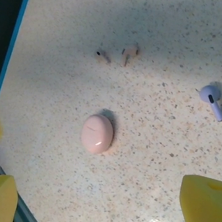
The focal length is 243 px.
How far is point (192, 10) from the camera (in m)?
0.25
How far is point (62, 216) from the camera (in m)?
0.34
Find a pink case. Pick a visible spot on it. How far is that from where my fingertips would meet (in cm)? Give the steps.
Where the fingertips would meet: at (97, 187), depth ≈ 9.3 cm
Pink case: at (97, 133), depth ≈ 29.4 cm
Ahead = object depth - fingertip depth = 29.4 - 9.3 = 20.1 cm
Right of the fingertips ≈ 0.2 cm
Down from the fingertips ≈ 0.9 cm
Distance = √(ahead² + right² + down²) = √(20.1² + 0.2² + 0.9²) = 20.1 cm
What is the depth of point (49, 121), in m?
0.43
